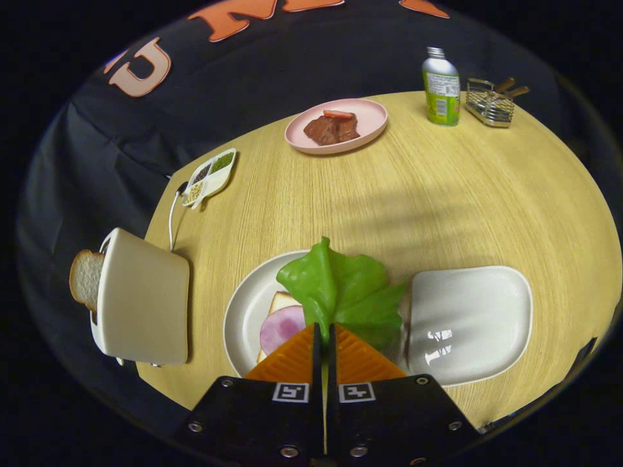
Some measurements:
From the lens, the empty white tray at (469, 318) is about 15 centimetres away.
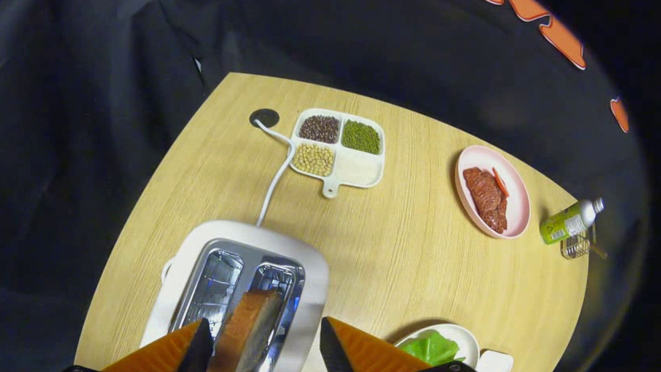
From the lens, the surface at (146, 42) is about 49 centimetres away.
